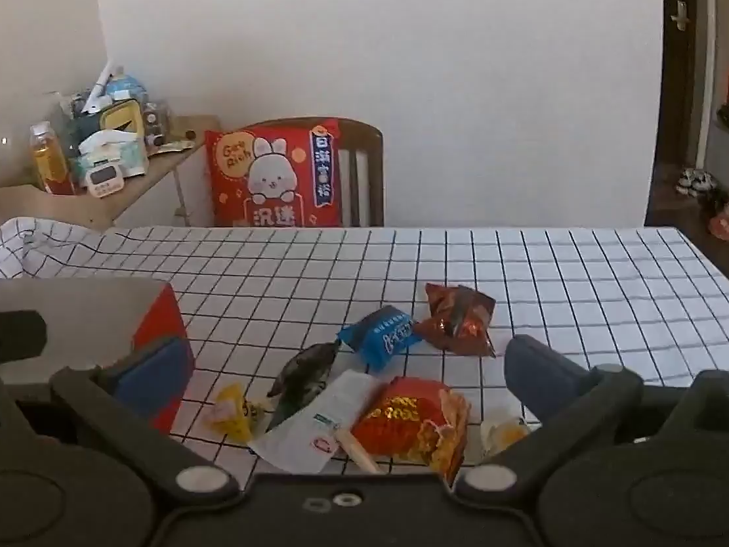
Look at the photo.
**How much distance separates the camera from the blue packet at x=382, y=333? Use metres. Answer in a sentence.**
Relative to the camera, the blue packet at x=382, y=333 sits at a depth of 0.464 metres.

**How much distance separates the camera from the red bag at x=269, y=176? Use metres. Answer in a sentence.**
Relative to the camera, the red bag at x=269, y=176 sits at a depth of 1.217 metres.

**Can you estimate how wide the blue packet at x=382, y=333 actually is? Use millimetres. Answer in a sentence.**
From the image, the width of the blue packet at x=382, y=333 is estimated at 63 millimetres.

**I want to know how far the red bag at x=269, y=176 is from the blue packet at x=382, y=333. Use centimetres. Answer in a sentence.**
A string stretched from the red bag at x=269, y=176 to the blue packet at x=382, y=333 would measure 82.1 centimetres.

